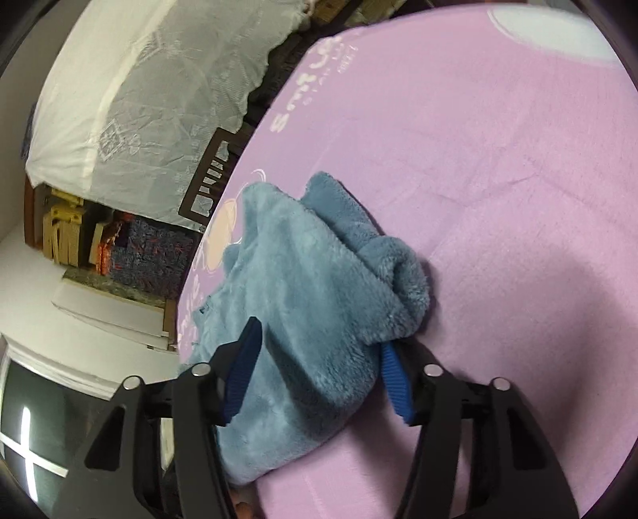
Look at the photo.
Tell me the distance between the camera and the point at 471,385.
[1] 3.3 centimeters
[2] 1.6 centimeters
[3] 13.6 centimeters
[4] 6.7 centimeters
[4] 6.7 centimeters
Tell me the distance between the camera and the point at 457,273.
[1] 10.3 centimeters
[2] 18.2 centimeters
[1] 10.3 centimeters
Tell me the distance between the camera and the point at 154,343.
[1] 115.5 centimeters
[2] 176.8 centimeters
[1] 115.5 centimeters
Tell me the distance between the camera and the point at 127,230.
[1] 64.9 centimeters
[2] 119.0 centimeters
[2] 119.0 centimeters
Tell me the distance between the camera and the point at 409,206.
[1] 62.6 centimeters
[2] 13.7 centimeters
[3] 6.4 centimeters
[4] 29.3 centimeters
[2] 13.7 centimeters
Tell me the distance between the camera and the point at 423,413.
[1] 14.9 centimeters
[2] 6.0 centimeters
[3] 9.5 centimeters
[2] 6.0 centimeters
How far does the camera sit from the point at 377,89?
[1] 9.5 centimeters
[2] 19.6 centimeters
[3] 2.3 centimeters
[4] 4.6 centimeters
[2] 19.6 centimeters
